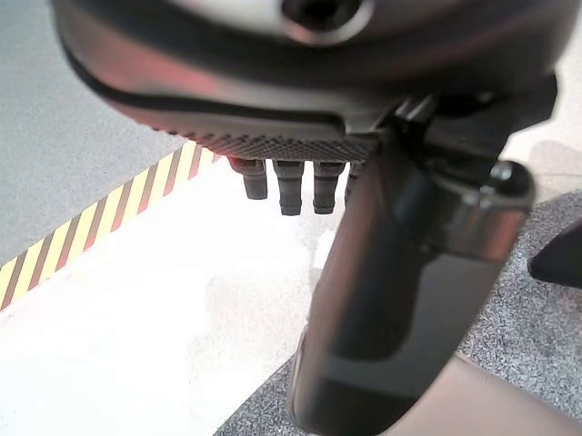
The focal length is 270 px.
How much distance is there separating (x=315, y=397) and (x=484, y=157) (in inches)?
2.71

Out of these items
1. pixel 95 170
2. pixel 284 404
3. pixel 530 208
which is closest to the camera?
pixel 530 208

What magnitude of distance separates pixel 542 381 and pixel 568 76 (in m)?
0.643

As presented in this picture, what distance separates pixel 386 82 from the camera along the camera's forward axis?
0.168ft

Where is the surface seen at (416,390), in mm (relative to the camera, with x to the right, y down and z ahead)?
(26, 38, 65)

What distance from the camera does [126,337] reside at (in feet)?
1.535

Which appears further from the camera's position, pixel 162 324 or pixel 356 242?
pixel 162 324

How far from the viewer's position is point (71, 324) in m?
0.471

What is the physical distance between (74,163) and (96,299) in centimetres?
28.8

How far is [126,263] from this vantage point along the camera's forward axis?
0.505 m

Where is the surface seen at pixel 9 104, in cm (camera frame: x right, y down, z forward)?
(-65.5, -27.1, 59.2)

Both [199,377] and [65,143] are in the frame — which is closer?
[199,377]

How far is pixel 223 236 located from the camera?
0.516 metres

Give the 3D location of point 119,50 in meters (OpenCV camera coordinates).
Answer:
(-0.033, -0.031, 0.048)

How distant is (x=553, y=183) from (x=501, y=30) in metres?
0.698

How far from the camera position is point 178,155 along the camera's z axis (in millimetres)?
560

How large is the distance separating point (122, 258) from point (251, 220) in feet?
0.811

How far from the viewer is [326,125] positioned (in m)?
0.061

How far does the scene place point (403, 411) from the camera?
0.067 metres

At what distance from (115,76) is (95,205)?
0.612 m

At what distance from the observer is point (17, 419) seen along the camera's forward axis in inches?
16.62

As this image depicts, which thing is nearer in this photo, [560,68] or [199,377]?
[199,377]

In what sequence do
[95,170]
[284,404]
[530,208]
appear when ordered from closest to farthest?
[530,208] < [284,404] < [95,170]
